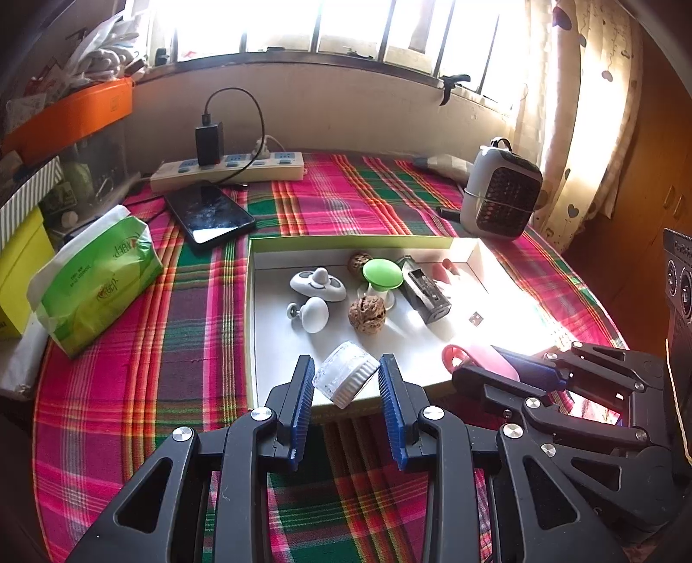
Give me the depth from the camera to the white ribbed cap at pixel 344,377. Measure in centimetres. About 10.3 centimetres.
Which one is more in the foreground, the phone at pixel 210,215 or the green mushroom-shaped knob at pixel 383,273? The nearer one is the green mushroom-shaped knob.
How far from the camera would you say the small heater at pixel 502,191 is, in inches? The camera is 11.6 inches from the small heater at pixel 502,191.
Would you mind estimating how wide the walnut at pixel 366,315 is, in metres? Around 0.027 metres across.
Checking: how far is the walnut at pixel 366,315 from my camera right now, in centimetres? It's roughly 18.9 centimetres from the lens.
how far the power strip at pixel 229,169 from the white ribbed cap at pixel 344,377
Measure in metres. My estimate is 0.369 metres.
